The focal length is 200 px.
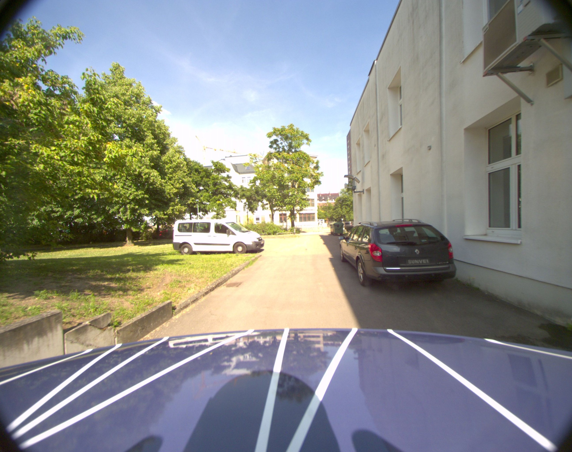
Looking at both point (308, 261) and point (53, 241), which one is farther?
point (308, 261)

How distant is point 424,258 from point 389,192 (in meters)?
5.16

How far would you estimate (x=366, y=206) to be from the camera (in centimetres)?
1183

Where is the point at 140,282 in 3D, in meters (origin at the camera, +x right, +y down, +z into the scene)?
(-3.72, 1.38, 5.09)

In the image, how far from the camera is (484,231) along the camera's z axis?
163 inches

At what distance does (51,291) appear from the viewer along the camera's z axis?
12.0ft

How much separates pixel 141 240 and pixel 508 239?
30.2 m

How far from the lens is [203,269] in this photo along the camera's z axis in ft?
23.0

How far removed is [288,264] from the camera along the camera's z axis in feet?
26.5

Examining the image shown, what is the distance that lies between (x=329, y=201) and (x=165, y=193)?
2601 inches

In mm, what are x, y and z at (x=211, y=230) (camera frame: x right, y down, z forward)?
(-3935, 117, 10410)

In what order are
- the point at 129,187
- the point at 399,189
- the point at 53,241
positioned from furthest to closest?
the point at 129,187 > the point at 399,189 > the point at 53,241

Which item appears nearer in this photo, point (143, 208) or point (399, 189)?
point (399, 189)

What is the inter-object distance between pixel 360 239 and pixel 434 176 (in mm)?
2380

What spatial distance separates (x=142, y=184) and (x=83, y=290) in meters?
13.2

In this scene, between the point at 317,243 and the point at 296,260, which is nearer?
the point at 296,260

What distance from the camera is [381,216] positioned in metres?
9.21

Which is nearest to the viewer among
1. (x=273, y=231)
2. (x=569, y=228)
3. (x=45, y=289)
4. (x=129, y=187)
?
(x=569, y=228)

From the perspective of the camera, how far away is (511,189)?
359cm

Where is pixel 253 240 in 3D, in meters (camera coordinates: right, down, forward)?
(-1.72, 0.66, 10.39)

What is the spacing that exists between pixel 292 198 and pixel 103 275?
20883mm

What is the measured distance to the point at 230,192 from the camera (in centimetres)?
2655

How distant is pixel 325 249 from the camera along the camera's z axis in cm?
1214
